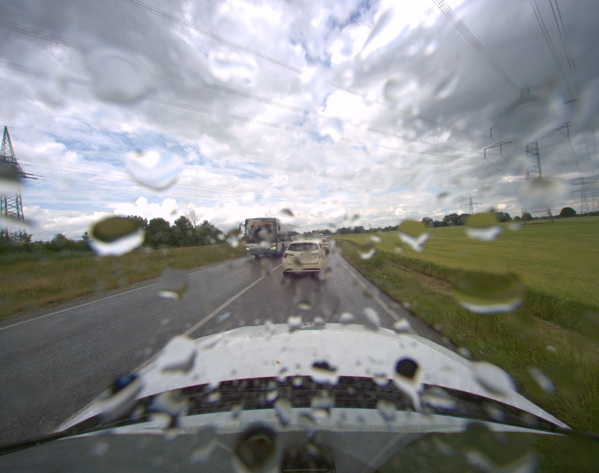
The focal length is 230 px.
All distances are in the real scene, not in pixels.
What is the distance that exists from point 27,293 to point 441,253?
22.6 m

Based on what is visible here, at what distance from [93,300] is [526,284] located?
12301 mm

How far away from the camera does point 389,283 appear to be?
7030mm

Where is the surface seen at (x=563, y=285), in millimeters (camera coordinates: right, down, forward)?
(8239, 1490, 6983)

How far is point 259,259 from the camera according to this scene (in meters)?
17.7

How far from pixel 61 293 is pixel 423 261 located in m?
16.0

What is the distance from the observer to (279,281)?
333 inches

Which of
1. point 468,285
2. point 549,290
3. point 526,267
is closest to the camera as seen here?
point 549,290

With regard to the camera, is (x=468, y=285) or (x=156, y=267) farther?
(x=156, y=267)

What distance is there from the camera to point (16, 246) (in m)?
38.7

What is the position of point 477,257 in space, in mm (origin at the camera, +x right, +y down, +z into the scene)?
(11672, 1378, 14815)

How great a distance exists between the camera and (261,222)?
18.2 metres

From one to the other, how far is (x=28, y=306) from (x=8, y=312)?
1.91 feet

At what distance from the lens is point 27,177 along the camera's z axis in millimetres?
50560

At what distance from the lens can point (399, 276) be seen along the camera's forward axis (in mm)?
8645

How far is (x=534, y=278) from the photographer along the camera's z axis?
8.06m

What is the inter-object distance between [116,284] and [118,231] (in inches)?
3090

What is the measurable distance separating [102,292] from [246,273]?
477cm

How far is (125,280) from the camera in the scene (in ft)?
30.0

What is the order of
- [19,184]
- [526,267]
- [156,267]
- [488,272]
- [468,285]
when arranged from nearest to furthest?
[468,285]
[488,272]
[526,267]
[156,267]
[19,184]

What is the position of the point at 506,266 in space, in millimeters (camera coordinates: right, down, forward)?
(10132, 1457, 10978)

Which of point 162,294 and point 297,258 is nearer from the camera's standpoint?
point 162,294

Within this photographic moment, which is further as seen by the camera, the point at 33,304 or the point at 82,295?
the point at 82,295
